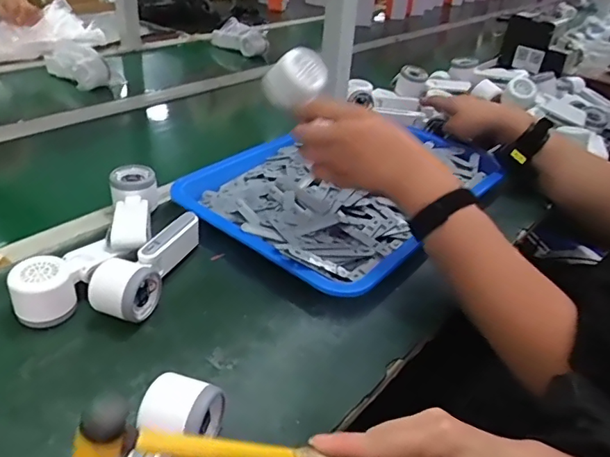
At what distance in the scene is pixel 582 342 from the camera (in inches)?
18.65

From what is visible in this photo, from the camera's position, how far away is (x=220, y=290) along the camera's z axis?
599 millimetres

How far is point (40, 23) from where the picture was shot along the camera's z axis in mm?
1287

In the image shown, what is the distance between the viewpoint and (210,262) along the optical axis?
2.112 ft

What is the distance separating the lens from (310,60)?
0.594 meters

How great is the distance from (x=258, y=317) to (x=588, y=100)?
117.8cm

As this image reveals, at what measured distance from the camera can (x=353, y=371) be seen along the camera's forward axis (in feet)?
1.680

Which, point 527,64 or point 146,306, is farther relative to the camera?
point 527,64

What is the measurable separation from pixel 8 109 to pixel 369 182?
1249 mm

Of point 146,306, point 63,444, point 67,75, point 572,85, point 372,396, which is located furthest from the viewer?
point 572,85

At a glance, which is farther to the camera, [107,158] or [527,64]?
[527,64]

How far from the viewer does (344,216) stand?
2.256 ft

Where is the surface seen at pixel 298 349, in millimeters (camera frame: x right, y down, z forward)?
(-7, 127, 536)

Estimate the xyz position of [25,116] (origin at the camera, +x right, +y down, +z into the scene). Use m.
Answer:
(-0.773, -0.310, 1.419)

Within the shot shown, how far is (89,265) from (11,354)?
0.113 metres

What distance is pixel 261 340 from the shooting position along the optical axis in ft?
1.777

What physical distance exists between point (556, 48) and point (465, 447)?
1665mm

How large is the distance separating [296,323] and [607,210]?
1.991ft

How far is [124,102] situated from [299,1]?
1.401 metres

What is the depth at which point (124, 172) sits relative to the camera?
0.698m

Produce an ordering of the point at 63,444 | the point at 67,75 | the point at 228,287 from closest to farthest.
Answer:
1. the point at 63,444
2. the point at 228,287
3. the point at 67,75

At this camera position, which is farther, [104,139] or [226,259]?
[104,139]

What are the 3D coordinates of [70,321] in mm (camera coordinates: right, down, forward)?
(-245, 98, 537)
